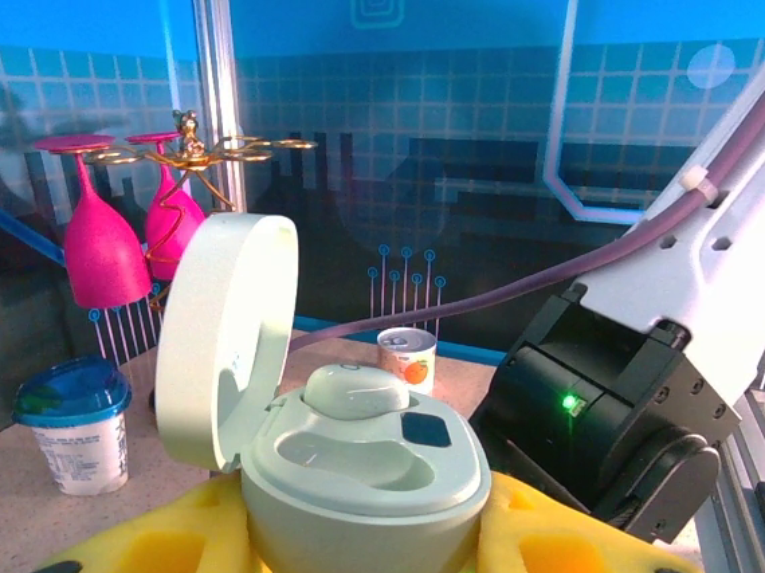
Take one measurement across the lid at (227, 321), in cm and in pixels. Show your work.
Real span: about 3.7 cm
Endpoints: (200, 466), (249, 213)
Span in pixels = sqrt((249 - 200)^2 + (466 - 213)^2) = 258 px
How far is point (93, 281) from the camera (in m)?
0.55
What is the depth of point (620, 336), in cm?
19.9
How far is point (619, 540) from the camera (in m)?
0.07
